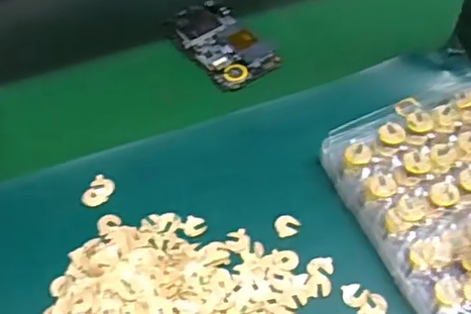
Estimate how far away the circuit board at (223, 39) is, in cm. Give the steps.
Edge pixels: (184, 9), (257, 78)
Physical span ≈ 9.7 cm
Span in the image = sqrt((257 - 184)^2 + (78 - 9)^2) = 100 px
Focal length ≈ 590 px
Distance = focal length * physical span / span in the image = 590 * 9.7 / 100 = 57.2 cm
